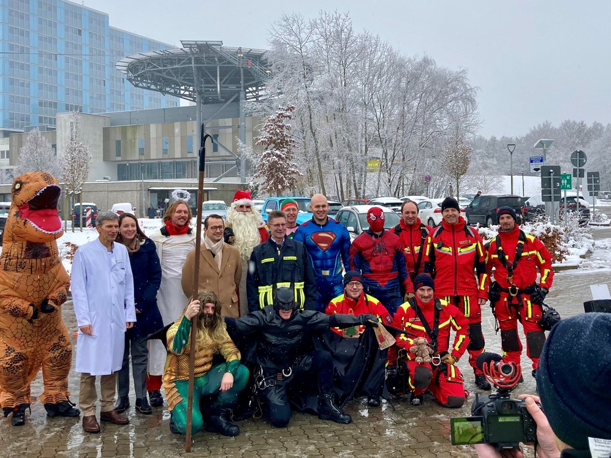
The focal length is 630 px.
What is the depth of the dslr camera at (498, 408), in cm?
168.4
